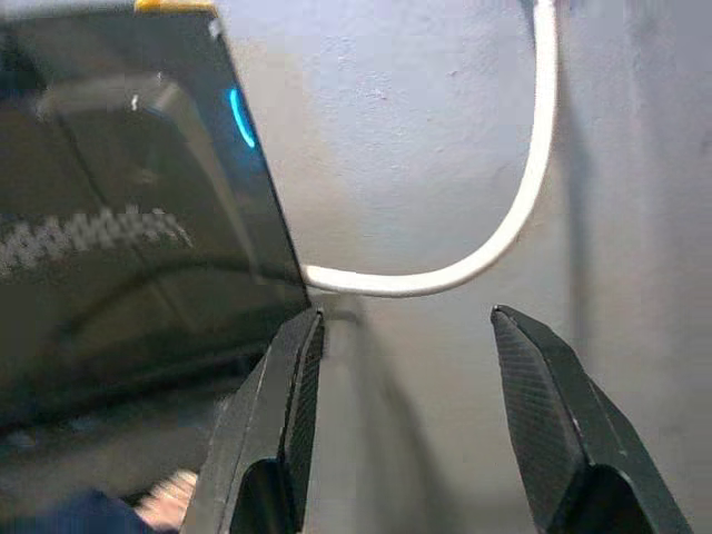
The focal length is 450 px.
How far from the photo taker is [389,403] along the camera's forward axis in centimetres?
52.9

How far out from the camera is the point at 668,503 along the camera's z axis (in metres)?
0.063

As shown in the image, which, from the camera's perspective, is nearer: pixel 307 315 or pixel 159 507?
pixel 307 315

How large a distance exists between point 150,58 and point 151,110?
0.033 meters

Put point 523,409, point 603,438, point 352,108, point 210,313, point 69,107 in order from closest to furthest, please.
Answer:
1. point 603,438
2. point 523,409
3. point 69,107
4. point 210,313
5. point 352,108

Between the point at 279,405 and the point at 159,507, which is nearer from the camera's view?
the point at 279,405

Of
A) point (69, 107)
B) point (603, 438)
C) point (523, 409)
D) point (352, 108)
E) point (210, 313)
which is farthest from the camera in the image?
point (352, 108)

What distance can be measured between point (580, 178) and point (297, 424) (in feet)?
1.509

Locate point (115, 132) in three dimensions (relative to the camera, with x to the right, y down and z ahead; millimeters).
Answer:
(-165, -88, 308)

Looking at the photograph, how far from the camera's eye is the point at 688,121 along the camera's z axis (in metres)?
0.401

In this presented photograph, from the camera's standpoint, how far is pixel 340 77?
1.431 ft

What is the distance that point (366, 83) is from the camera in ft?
1.438

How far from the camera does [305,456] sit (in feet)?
0.269

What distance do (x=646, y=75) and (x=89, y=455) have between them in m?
0.594

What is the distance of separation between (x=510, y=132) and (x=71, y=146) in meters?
0.378

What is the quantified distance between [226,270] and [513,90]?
0.318 meters

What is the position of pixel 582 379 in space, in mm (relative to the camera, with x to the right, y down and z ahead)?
(40, 21, 80)

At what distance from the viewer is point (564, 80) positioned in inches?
16.84

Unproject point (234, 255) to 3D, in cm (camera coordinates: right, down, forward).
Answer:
(-9.1, -0.4, 33.6)

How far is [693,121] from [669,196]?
0.258 feet

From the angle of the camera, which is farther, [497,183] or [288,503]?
[497,183]

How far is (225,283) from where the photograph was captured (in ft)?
1.133

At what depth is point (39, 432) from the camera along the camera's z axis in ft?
1.223
